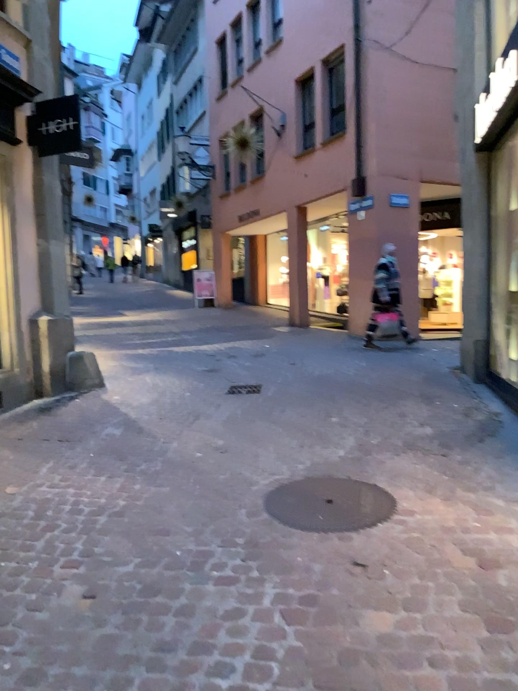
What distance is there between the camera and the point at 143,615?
2156mm

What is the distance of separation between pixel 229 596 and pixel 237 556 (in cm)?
32

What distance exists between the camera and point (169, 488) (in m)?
3.39

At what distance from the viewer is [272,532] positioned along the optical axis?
279cm

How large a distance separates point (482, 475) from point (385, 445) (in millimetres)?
759

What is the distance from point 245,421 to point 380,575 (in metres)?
2.39

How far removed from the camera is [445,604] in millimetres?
2104

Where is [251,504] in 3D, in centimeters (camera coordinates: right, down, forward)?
(-4, 90, 312)

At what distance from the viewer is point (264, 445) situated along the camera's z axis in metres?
4.09

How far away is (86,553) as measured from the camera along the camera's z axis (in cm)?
266

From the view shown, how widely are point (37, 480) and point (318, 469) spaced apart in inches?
69.2

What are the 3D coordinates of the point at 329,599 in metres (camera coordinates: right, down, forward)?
(0.27, 1.00, 2.19)

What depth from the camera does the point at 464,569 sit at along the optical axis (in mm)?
2330

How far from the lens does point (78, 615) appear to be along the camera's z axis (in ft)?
7.17

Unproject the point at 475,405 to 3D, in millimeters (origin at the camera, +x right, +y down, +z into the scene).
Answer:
(1860, 574, 4930)

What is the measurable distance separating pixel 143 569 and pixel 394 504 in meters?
1.32

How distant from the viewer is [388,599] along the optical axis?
2.16m
